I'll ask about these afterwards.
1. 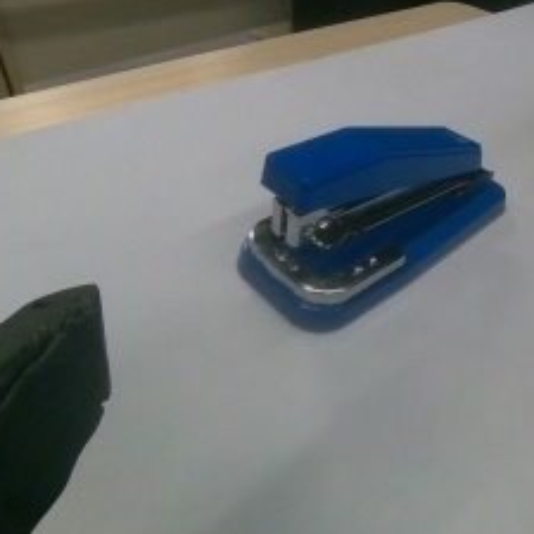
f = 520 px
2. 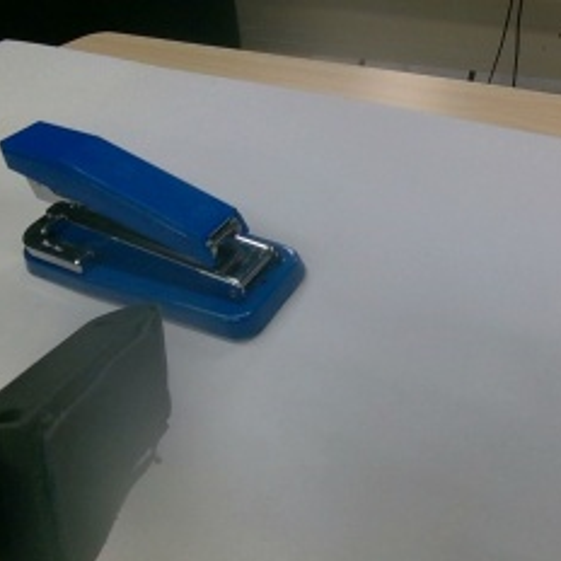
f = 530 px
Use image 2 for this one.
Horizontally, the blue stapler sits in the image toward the left.
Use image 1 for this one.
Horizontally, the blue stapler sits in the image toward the right.
